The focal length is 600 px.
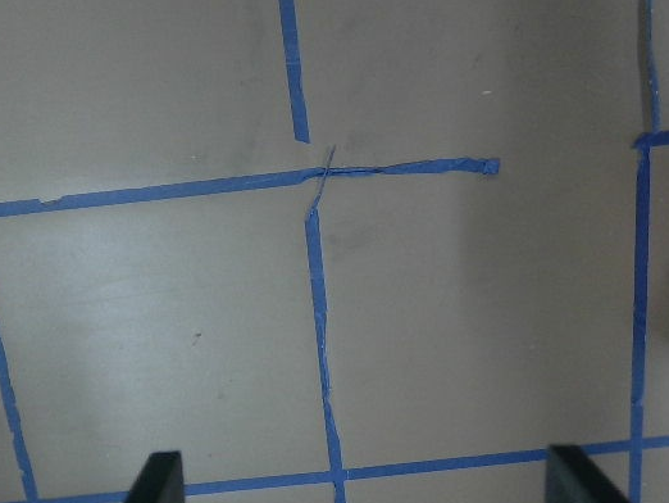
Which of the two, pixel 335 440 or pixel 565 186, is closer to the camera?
pixel 565 186

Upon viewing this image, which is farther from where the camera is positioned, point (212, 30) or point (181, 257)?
point (181, 257)

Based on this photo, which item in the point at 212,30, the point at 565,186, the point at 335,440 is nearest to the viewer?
the point at 212,30

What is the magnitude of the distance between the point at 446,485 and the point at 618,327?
0.576 feet

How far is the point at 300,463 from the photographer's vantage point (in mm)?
455

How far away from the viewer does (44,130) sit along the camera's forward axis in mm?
404

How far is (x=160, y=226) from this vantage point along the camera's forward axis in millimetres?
418

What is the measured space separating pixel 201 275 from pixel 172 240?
3.2cm

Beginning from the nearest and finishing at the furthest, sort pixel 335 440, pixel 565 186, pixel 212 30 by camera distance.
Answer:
pixel 212 30 → pixel 565 186 → pixel 335 440

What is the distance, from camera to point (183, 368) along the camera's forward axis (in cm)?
43.8

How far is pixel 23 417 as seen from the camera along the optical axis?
442mm

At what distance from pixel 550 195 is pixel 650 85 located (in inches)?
3.88

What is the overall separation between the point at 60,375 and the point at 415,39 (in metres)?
0.351

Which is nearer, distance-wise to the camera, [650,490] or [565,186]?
[565,186]

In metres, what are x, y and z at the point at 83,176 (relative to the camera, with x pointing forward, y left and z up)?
(0.410, 0.175, 0.052)

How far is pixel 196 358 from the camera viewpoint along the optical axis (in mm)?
437

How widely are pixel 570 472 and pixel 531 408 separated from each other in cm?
34.2

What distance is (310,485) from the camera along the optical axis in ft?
1.507

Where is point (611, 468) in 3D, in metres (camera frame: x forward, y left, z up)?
(0.466, -0.214, -0.168)

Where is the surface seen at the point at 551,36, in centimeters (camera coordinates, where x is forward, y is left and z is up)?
(40.3, -14.6, 14.5)

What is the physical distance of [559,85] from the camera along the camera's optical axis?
0.410 metres

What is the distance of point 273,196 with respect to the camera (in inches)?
16.42
